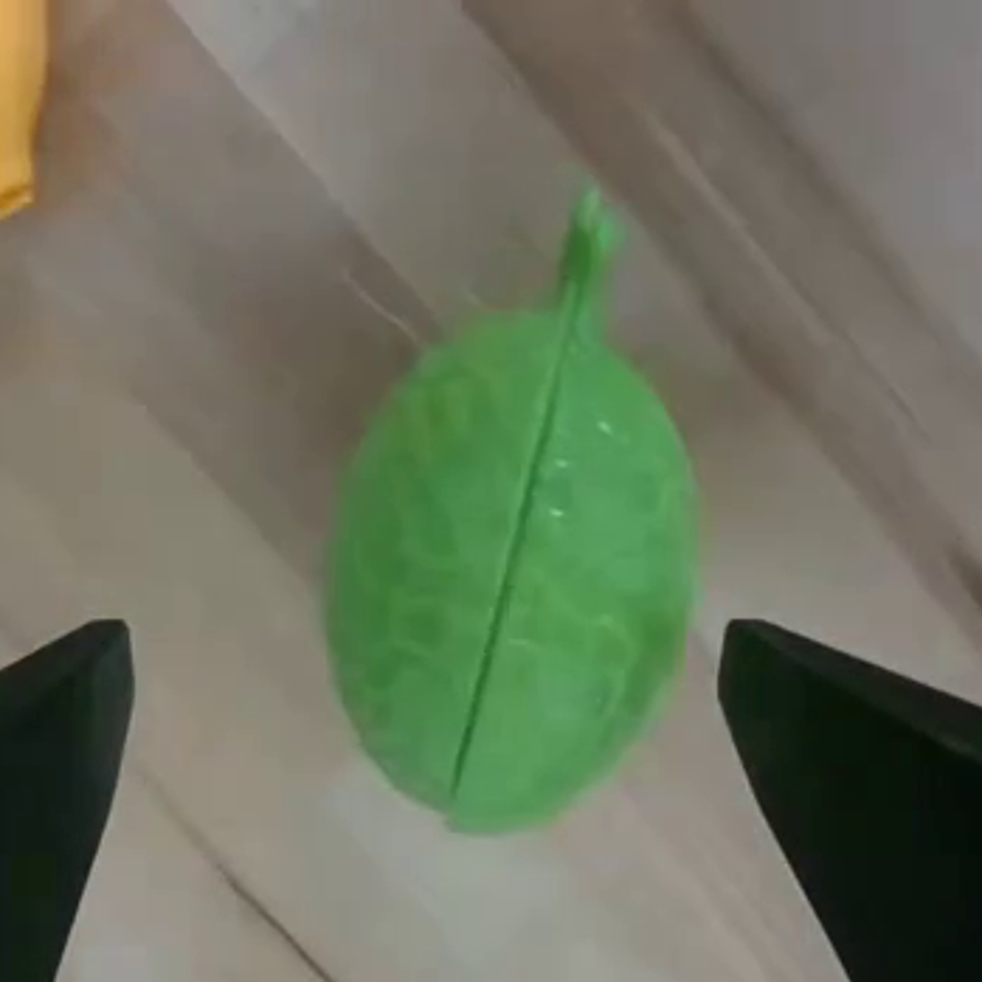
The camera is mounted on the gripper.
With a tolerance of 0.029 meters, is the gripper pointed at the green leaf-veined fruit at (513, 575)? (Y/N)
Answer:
Y
